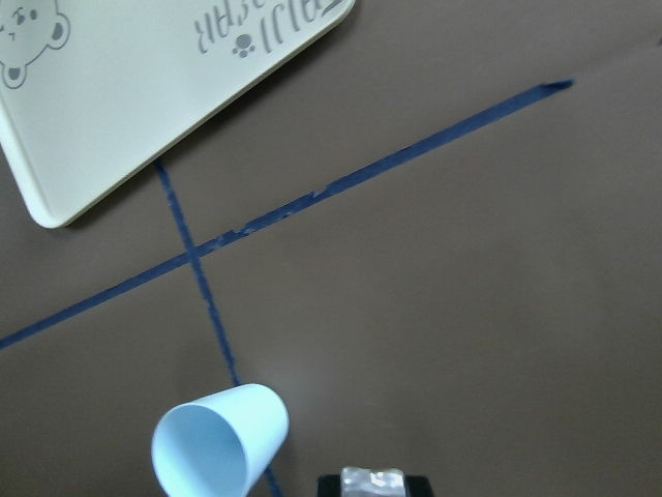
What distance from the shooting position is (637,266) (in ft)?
0.99

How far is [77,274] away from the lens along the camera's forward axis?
0.46 meters

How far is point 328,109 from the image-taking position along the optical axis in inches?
14.57

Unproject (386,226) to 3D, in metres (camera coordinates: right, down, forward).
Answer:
(0.040, -0.015, 0.357)

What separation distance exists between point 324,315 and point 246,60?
0.22 meters

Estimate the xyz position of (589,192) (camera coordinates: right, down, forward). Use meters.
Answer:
(0.166, -0.036, 0.310)

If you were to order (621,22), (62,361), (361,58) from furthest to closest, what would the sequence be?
1. (62,361)
2. (361,58)
3. (621,22)

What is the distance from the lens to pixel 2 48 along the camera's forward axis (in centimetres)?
48.7

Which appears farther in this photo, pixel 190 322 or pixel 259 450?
pixel 190 322

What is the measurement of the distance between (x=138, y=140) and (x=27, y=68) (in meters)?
0.16

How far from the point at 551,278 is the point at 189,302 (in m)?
0.29

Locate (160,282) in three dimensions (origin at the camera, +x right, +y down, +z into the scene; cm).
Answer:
(-15.3, 3.2, 42.8)

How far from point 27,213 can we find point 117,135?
139mm

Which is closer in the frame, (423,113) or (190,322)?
(423,113)

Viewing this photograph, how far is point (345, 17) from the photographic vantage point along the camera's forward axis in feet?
1.19

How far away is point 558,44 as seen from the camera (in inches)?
12.36

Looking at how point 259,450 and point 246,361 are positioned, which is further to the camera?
point 246,361

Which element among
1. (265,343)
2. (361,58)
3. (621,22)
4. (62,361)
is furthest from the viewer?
(62,361)

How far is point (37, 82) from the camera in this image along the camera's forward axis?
47.2 centimetres

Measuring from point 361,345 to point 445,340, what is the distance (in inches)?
2.49

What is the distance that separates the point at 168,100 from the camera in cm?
41.9

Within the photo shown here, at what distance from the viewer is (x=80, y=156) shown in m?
0.46

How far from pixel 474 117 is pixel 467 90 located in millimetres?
20
